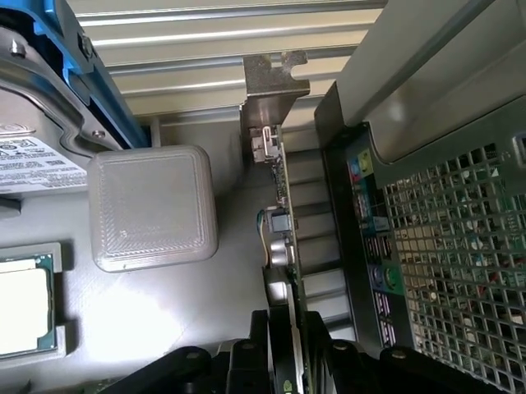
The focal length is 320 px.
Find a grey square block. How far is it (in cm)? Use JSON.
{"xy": [152, 205], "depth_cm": 7.6}
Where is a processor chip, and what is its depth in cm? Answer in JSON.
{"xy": [20, 308], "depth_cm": 17.9}
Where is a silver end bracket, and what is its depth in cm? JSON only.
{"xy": [271, 82], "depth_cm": 9.9}
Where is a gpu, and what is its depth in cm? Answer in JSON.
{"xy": [279, 222], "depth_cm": 13.2}
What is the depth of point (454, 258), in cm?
13.5
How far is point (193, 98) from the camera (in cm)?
23.3
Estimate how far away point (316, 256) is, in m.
0.226
